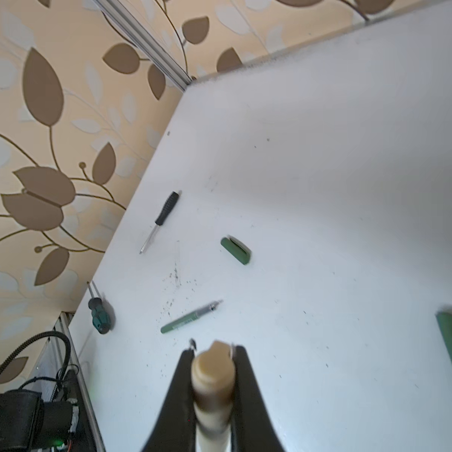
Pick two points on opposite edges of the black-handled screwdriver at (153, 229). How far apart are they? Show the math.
Actual size ≈ 14.9 cm
Edge pixels: (139, 253), (177, 192)
Size in the image = √((177 − 139)² + (253 − 192)²) = 72 px
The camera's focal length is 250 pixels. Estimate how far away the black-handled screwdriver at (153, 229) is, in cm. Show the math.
Depth = focal length × actual size ÷ size in the image = 250 × 14.9 ÷ 72 = 51.7 cm
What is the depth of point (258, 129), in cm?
43.9
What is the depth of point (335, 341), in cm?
24.1
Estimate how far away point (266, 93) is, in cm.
46.4
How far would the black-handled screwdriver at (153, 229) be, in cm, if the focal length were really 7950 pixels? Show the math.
Depth = focal length × actual size ÷ size in the image = 7950 × 14.9 ÷ 72 = 1645.2 cm
